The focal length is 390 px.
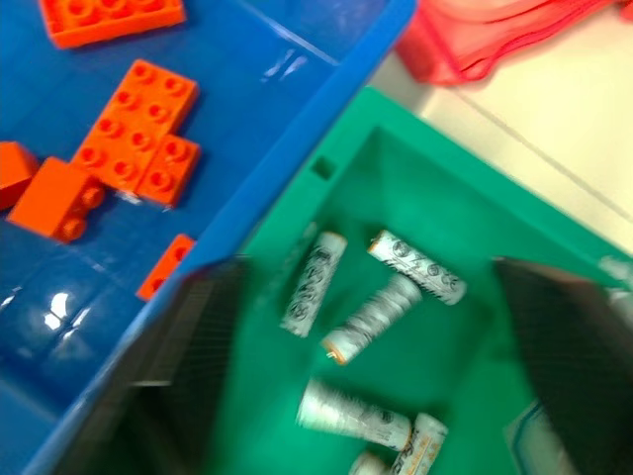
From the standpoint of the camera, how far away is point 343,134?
0.12 meters

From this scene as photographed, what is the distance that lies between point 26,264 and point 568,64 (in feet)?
1.03

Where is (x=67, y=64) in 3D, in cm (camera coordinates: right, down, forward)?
(-12.0, -8.4, 18.8)

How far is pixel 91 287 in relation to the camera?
0.541 ft

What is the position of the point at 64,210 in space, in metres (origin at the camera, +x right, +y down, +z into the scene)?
(-0.104, -0.011, 0.161)

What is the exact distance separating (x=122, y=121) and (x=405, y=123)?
0.13 meters

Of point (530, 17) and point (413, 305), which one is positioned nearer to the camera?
point (413, 305)

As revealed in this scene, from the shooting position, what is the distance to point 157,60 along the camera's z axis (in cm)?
19.2

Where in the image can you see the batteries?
(369, 323)

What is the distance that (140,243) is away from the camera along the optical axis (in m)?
0.17

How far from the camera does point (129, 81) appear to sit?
181 mm

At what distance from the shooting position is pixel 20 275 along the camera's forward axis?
16.0 cm

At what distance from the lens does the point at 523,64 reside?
23.4 centimetres

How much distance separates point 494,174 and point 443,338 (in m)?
0.09

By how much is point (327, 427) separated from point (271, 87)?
165 mm

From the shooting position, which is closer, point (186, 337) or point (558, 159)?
point (186, 337)

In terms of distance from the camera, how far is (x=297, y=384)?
0.573 ft

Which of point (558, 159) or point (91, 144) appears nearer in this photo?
point (91, 144)
